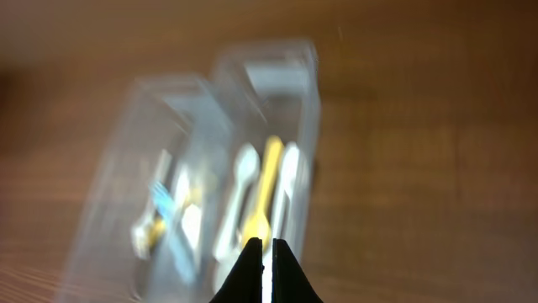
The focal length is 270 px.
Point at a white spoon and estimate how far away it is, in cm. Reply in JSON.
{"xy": [247, 160], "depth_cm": 40.7}
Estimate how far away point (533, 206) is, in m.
0.280
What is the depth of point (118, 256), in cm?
42.3
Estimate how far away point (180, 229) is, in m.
0.404
